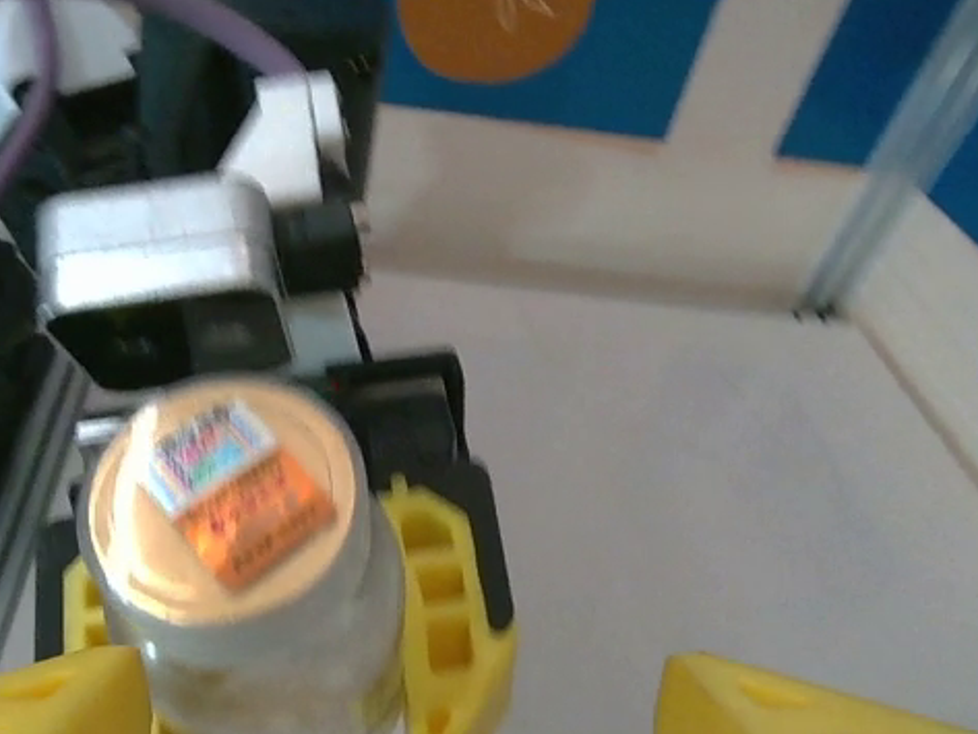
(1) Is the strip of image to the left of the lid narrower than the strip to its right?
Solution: Yes
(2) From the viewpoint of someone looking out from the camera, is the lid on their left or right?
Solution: Left
